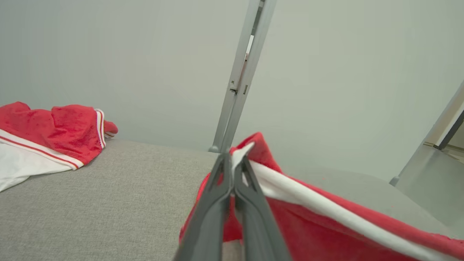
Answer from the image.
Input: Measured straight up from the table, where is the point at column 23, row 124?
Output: 4.4 centimetres
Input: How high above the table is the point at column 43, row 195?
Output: 0.0 centimetres
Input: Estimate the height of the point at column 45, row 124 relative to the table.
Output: 4.7 centimetres
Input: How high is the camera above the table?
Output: 24.5 centimetres
